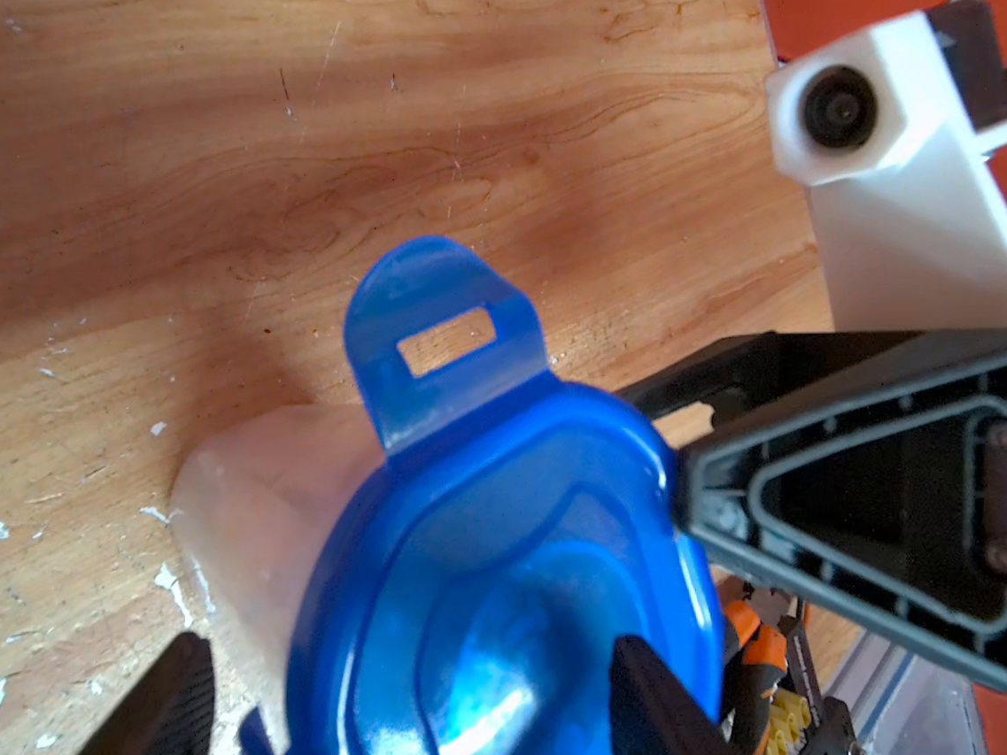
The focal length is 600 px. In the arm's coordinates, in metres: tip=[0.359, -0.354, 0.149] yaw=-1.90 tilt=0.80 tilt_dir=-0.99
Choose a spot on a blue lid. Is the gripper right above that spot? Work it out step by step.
Blue lid: pixel (476, 605)
Where the gripper would land: (418, 665)
Offset right in the picture ≈ 0.008 m
Offset up in the picture ≈ 0.009 m
Picture right, in the arm's axes = (cos(yaw), sin(yaw)) = (cos(-1.90), sin(-1.90)) = (-0.323, -0.946)
Picture up, in the arm's axes = (-sin(yaw), cos(yaw)) = (0.946, -0.323)
Move = offset right × picture right + offset up × picture up = 0.008 × (-0.323, -0.946) + 0.009 × (0.946, -0.323) = (0.006, -0.010) m
Goal = tip + move = (0.359, -0.354) + (0.006, -0.010) = (0.365, -0.364) m
Length of the move = √(0.006² + (-0.010)²) = 0.012 m
Lined up (within 0.02 m)? 0.012 < 0.02, so yes
